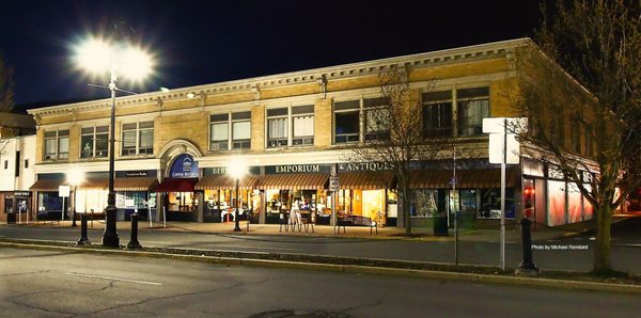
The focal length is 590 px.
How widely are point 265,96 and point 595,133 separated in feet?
83.7

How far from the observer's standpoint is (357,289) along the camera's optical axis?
11.1 metres

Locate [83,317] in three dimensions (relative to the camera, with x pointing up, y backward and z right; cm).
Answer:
(-223, -834, -332)

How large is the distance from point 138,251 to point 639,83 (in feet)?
46.1

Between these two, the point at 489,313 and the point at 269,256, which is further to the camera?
the point at 269,256

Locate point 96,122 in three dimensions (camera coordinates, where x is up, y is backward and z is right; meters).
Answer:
(2.70, -43.50, -16.39)

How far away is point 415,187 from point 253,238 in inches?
329

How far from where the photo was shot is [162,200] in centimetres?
3956

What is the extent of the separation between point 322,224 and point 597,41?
22.7 meters

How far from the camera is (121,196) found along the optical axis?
41.1 m

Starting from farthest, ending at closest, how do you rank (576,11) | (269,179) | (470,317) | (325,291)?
1. (269,179)
2. (576,11)
3. (325,291)
4. (470,317)

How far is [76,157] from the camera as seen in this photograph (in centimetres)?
4459

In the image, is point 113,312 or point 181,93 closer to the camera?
point 113,312

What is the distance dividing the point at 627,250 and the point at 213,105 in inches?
1014

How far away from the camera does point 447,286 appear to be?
38.4 ft

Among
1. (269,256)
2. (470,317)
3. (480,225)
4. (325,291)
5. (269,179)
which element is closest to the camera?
(470,317)

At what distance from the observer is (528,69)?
27.0 meters

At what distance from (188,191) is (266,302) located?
2921 cm

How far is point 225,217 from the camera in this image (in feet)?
124

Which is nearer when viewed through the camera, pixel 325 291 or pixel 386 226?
pixel 325 291

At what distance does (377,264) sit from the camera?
14.5 m

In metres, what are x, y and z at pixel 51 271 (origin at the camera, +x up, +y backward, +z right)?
(-2.57, -13.52, -6.12)

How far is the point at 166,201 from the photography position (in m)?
39.8
